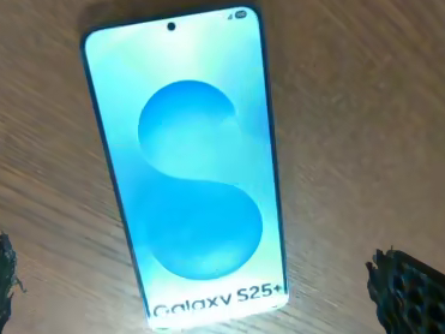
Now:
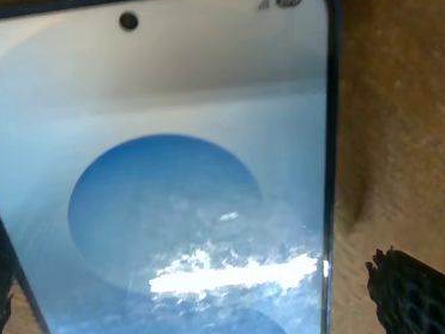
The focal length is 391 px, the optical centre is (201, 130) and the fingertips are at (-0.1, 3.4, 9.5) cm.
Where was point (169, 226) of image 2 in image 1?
[190, 138]
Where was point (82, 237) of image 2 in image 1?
[144, 140]
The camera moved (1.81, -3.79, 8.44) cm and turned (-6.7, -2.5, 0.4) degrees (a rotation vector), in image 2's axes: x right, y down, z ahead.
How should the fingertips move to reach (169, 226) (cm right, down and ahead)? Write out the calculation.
In image 1: (190, 138)
Lens distortion: small
With the camera's turn undone = (190, 138) rotated by (6.7, 2.5, -0.4) degrees = (207, 92)
Shift in y = 92 - 226 = -134 px
Pixels from centre = 92 - 130 = -38 px
Depth = (focal length * move down - pixels from centre * move ahead) / shift = (391 * (-3.79) - (-38) * 8.44) / (-134) = (-1481.89 - (-320.72)) / (-134) = -1161.17 / (-134) = 8.7 cm
Right of the camera = (x - centre x) * depth / focal length = (169 - 201) * 8.7 / 391 = -0.7 cm
Down from the camera = (y - centre y) * depth / focal length = (226 - 130) * 8.7 / 391 = 2.1 cm
Offset = (right, down, depth) - fingertips = (-0.7, 2.1, 8.7) - (-0.1, 3.4, 9.5) = (-0.6, -1.3, -0.8) cm
Is that point where the fingertips would close? maybe
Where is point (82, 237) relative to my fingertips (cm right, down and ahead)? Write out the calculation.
In image 1: (144, 140)
Lens distortion: small
With the camera's turn undone = (144, 140) rotated by (6.7, 2.5, -0.4) degrees = (161, 95)
Shift in y = 95 - 237 = -142 px
Pixels from centre = 95 - 130 = -35 px
Depth = (focal length * move down - pixels from centre * move ahead) / shift = (391 * (-3.79) - (-35) * 8.44) / (-142) = (-1481.89 - (-295.4)) / (-142) = -1186.49 / (-142) = 8.4 cm
Right of the camera = (x - centre x) * depth / focal length = (82 - 201) * 8.4 / 391 = -2.6 cm
Down from the camera = (y - centre y) * depth / focal length = (237 - 130) * 8.4 / 391 = 2.3 cm
Offset = (right, down, depth) - fingertips = (-2.6, 2.3, 8.4) - (-0.1, 3.4, 9.5) = (-2.5, -1.1, -1.1) cm
Is that point where the fingertips would close? maybe
